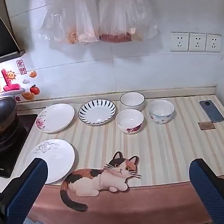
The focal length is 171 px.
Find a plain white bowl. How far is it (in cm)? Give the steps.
Pixel: (132, 101)
Edge pixels: (121, 97), (144, 102)
Size in pixels = √((144 − 121)² + (102 − 97)²) = 24 px
True size ≈ 11.4 cm
Distance = focal length × true size ÷ size in pixels = 171 × 11.4 ÷ 24 = 81.2 cm
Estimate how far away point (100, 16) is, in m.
0.545
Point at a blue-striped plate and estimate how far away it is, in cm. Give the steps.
Pixel: (97, 112)
Edge pixels: (79, 119), (114, 104)
Size in pixels = √((114 − 79)² + (119 − 104)²) = 38 px
True size ≈ 18.2 cm
Distance = focal length × true size ÷ size in pixels = 171 × 18.2 ÷ 38 = 81.9 cm
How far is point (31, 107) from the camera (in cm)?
88.8
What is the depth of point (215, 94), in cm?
83.2
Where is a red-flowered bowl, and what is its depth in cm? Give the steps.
Pixel: (129, 121)
Edge pixels: (116, 121), (143, 121)
Size in pixels = 143 − 116 = 27 px
True size ≈ 11.6 cm
Distance = focal length × true size ÷ size in pixels = 171 × 11.6 ÷ 27 = 73.5 cm
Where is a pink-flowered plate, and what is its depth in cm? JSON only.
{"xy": [58, 118], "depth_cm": 80.6}
